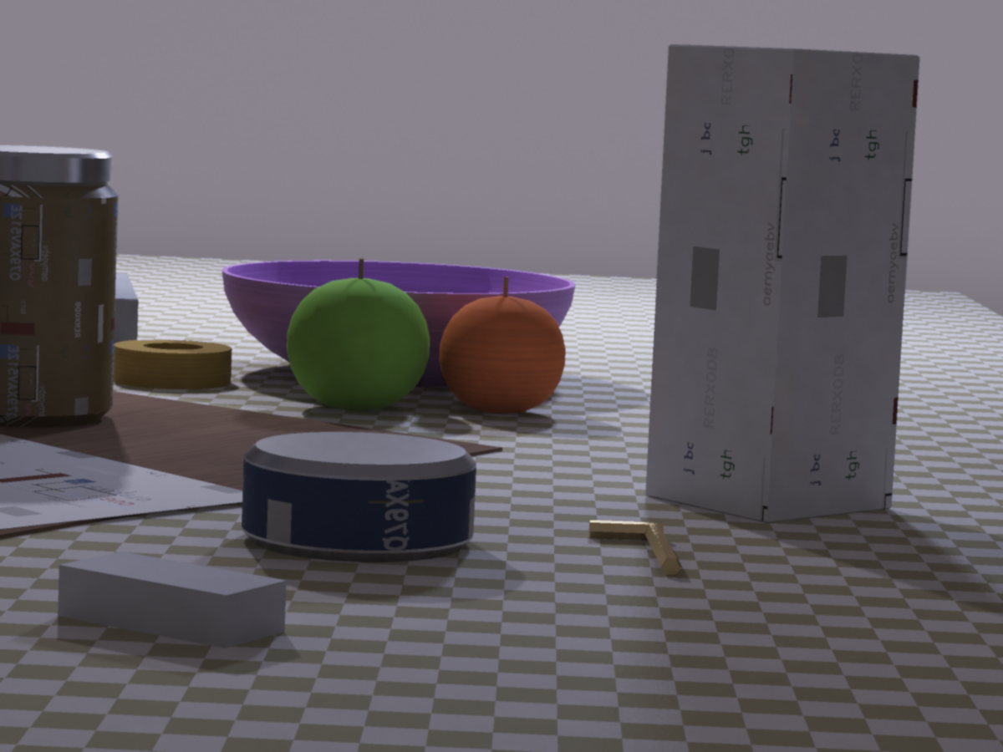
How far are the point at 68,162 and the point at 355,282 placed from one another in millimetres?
176

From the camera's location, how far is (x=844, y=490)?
1065 millimetres

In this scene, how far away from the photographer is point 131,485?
1.050m

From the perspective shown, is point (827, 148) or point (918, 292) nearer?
point (827, 148)

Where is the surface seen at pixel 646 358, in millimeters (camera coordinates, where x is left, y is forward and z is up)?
(-89, 1604, 11)

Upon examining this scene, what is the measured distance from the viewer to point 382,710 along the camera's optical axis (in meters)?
0.716

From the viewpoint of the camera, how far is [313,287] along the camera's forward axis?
4.466 feet

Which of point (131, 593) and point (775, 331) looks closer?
point (131, 593)

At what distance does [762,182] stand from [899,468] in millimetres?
221

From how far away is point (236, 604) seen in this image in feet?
2.573

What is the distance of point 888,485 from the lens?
1082 millimetres

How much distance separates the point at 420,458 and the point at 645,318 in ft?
3.037

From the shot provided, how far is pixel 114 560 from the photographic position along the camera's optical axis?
0.824 metres

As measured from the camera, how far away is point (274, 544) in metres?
0.929

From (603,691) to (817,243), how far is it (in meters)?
0.335

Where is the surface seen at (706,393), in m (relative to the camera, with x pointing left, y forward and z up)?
(-0.083, 1.060, -0.007)

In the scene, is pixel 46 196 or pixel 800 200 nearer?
pixel 800 200
